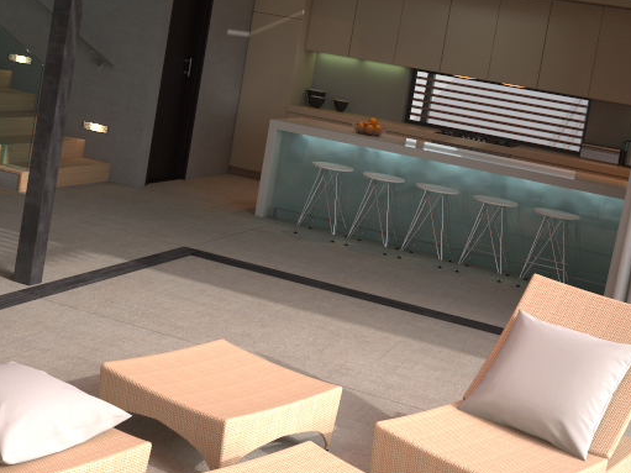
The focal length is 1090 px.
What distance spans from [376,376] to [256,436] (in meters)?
1.76

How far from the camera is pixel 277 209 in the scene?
998 centimetres

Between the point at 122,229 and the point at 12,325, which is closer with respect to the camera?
the point at 12,325

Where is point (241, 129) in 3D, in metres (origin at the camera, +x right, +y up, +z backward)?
(-0.84, 1.21, -12.26)

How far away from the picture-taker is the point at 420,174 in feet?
31.6

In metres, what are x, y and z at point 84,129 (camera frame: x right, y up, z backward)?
(-2.26, 1.05, -10.62)

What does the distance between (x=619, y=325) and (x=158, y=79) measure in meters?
6.51

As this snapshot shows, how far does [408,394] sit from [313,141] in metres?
4.48

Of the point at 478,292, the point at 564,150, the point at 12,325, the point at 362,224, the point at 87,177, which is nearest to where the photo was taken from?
the point at 12,325

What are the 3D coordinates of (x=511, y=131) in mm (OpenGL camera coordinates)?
(2149, 1149, -11942)

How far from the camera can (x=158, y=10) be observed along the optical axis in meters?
10.2

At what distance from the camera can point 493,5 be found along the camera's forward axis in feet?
37.1

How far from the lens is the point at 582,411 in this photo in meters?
4.57

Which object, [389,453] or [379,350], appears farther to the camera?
[379,350]

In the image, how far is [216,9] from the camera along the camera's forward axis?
1121cm

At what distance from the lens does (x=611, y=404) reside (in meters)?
4.68

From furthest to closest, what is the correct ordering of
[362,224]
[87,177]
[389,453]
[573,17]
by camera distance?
1. [573,17]
2. [87,177]
3. [362,224]
4. [389,453]

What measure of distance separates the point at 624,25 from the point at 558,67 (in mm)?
770

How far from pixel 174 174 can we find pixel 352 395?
6.16 meters

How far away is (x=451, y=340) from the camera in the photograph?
277 inches

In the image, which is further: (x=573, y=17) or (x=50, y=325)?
(x=573, y=17)

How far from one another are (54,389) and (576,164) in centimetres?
807

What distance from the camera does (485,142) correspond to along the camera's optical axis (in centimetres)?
1131
